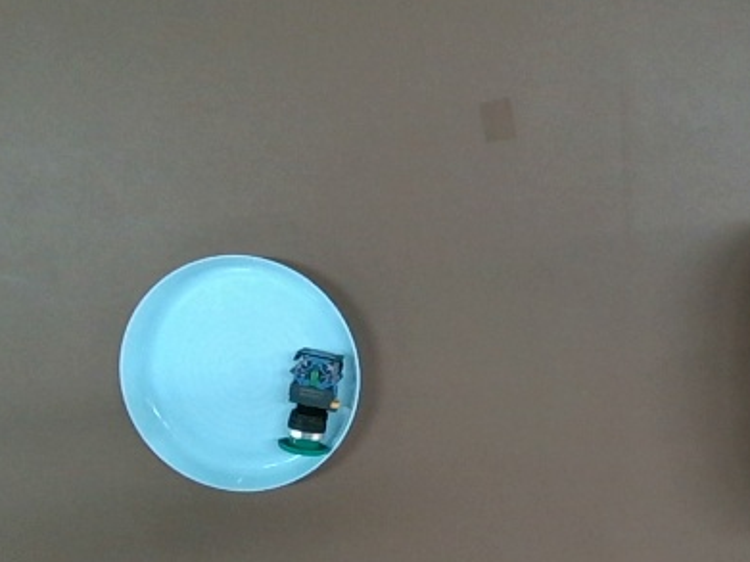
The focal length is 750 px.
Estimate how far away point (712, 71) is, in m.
0.552
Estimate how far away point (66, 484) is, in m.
0.599
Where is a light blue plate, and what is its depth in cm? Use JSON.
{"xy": [213, 336], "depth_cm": 57.9}
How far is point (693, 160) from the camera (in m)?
0.562
